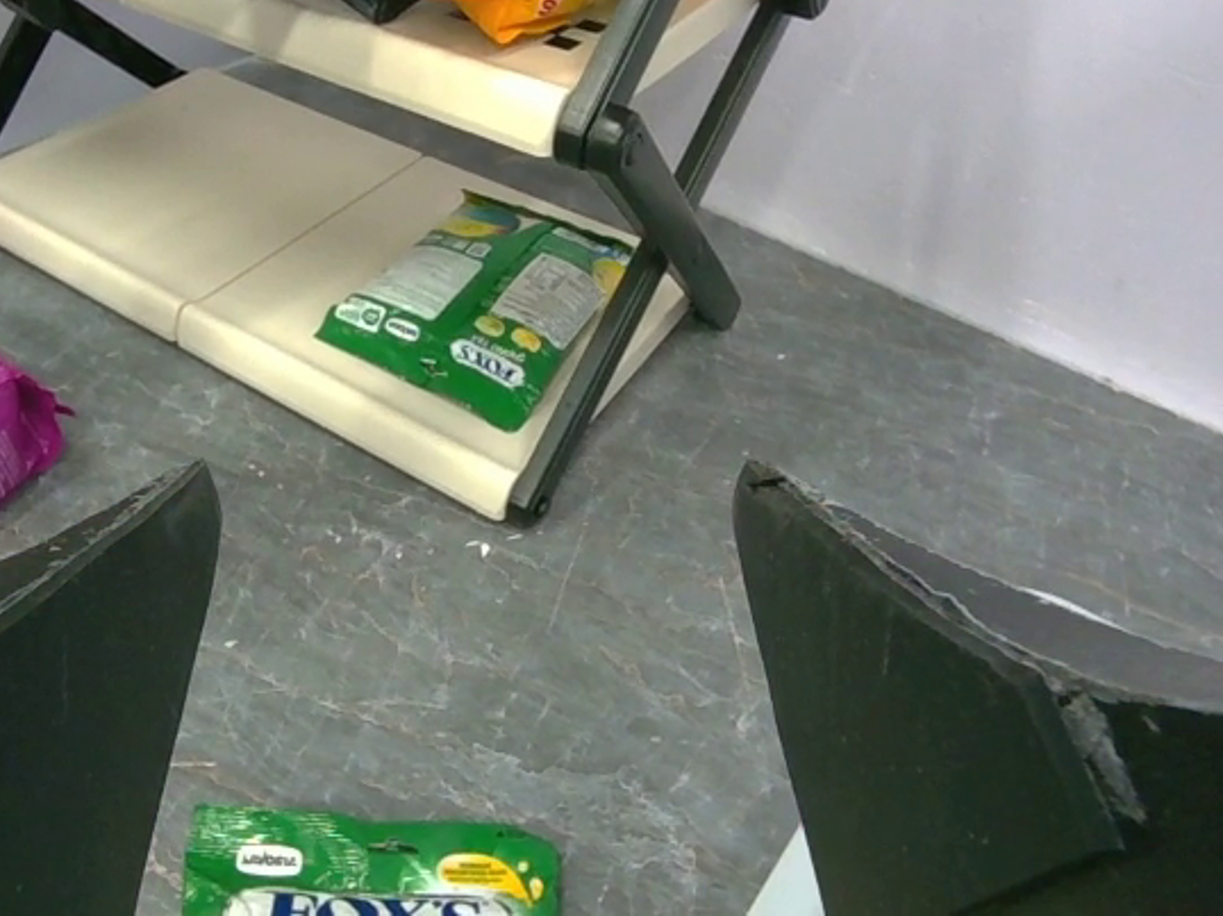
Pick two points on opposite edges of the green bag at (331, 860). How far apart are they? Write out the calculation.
True size ≈ 13.5 cm
Edge pixels: (187, 860), (558, 860)
Size in pixels = 558 - 187 = 371 px
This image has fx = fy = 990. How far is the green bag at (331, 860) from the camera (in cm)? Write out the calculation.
Depth = focal length · true size / size in pixels = 990 · 13.5 / 371 = 36.0 cm
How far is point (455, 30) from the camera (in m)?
0.385
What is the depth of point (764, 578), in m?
0.134
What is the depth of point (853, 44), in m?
0.654
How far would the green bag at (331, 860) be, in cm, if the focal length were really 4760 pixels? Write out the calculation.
Depth = focal length · true size / size in pixels = 4760 · 13.5 / 371 = 173.2 cm
